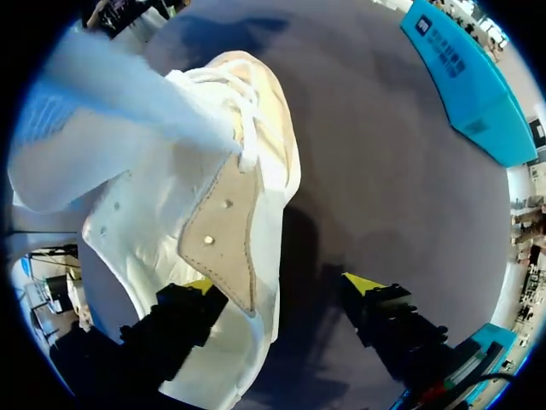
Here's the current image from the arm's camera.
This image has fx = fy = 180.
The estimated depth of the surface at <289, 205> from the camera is 6.4 inches.
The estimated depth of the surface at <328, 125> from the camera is 6.6 inches.
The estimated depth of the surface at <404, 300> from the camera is 2.5 inches.
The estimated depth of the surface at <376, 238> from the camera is 6.3 inches.
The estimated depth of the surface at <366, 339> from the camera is 2.7 inches.
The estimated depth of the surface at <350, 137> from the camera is 6.6 inches.
